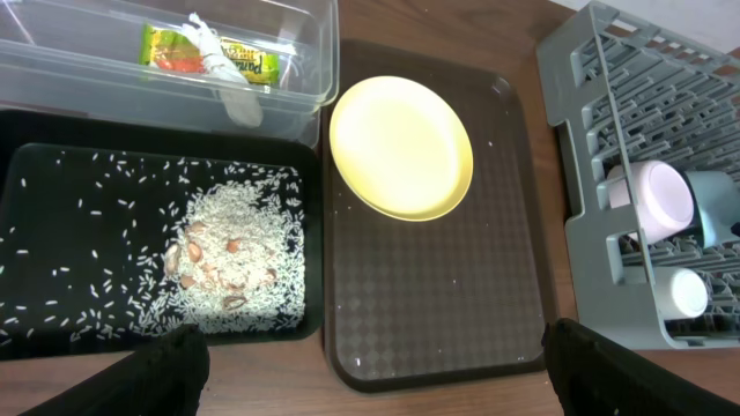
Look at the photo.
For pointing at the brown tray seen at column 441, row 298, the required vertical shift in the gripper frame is down.
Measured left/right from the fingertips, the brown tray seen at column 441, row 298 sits 0.077 meters right.
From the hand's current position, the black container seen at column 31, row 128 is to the left.
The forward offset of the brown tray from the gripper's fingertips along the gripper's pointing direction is 0.265 meters.
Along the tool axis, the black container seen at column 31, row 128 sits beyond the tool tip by 0.233 meters.
